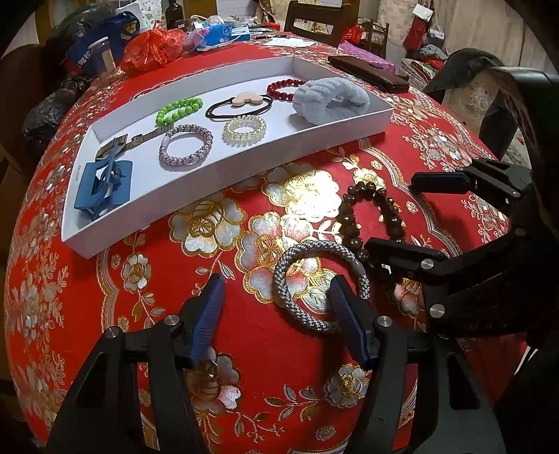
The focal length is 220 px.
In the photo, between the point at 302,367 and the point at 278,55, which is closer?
the point at 302,367

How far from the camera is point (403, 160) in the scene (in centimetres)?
18.6

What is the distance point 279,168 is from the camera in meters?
0.173

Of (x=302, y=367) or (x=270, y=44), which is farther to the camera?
(x=270, y=44)

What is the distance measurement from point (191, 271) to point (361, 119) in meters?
0.188

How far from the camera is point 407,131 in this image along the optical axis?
0.709 ft

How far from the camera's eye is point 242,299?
12.1 centimetres

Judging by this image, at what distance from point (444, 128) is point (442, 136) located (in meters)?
0.039

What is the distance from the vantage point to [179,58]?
424 millimetres

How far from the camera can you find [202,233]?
0.143m

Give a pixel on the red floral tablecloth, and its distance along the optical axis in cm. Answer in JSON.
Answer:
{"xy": [265, 353], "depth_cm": 10.5}

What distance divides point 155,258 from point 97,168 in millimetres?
122

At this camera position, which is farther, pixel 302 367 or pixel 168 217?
pixel 168 217

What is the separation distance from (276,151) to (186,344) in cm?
13.9

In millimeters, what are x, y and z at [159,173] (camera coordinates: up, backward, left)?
(50, -171, 106)

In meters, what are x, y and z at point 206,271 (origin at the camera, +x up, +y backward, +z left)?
(-0.027, -0.130, 0.044)

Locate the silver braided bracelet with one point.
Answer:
(319, 283)

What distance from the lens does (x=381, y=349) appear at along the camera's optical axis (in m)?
0.062

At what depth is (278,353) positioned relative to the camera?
0.105 metres
